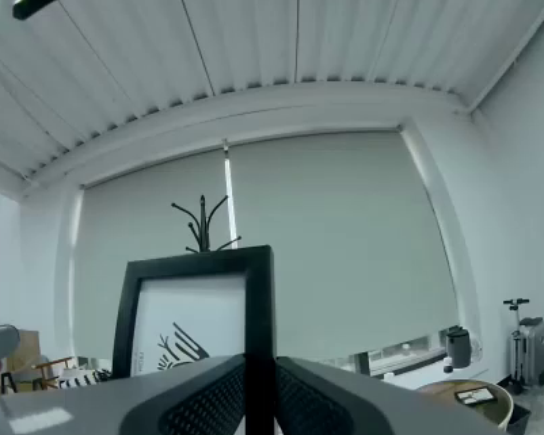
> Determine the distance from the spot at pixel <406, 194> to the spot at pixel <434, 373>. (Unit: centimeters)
Approximately 149.8 cm.
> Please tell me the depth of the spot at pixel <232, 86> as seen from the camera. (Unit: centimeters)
Approximately 171.1 cm.
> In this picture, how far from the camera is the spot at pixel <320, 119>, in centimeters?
Approximately 186.7 cm.
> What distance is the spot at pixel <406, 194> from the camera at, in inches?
Approximately 66.0 in.
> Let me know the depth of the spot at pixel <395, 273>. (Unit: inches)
Approximately 55.8 in.
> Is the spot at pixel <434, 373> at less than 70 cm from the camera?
No.
